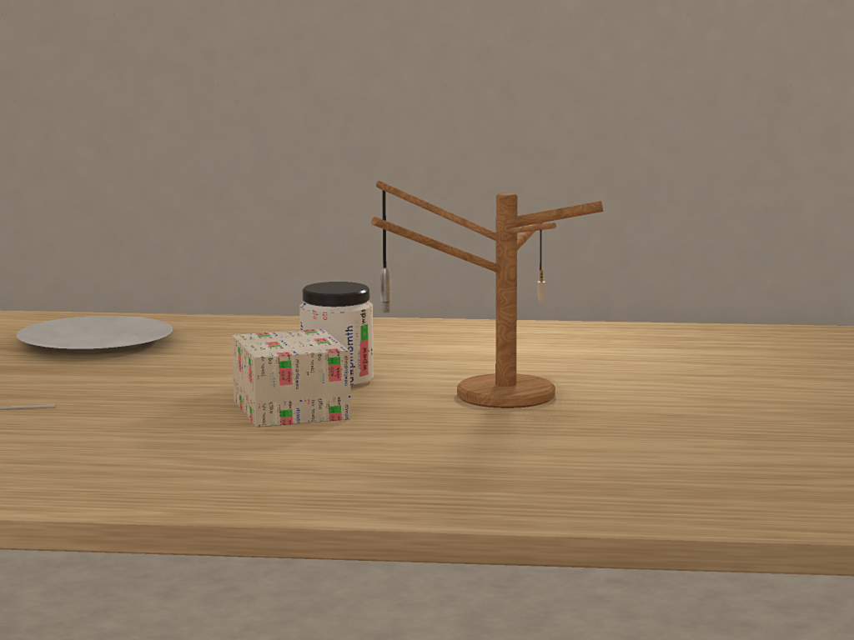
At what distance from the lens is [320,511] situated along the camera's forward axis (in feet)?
5.764

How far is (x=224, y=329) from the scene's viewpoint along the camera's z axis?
8.232 ft

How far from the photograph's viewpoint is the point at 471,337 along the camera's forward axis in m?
2.454

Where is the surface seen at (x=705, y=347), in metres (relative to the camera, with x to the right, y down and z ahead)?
(0.342, 0.034, 2.393)

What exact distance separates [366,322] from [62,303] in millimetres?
3842

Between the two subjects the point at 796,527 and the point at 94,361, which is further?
the point at 94,361

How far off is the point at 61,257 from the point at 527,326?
3569 millimetres

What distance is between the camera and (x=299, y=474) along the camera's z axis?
187.0 cm

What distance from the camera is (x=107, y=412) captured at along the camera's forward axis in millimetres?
2100

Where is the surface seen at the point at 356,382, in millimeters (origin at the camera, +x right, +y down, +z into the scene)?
(-79, 70, 2197)

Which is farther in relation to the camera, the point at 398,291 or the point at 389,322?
the point at 398,291

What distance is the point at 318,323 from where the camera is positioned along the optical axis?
2.180 metres

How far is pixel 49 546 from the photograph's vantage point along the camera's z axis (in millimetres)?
1742

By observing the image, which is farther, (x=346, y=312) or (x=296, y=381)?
(x=346, y=312)

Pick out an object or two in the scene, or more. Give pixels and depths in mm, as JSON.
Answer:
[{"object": "box", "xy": [291, 377], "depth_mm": 2040}, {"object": "plate", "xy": [94, 333], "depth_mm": 2470}]

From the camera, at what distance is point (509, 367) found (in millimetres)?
2144

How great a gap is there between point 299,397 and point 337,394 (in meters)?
0.041

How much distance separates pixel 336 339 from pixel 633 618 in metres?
1.411
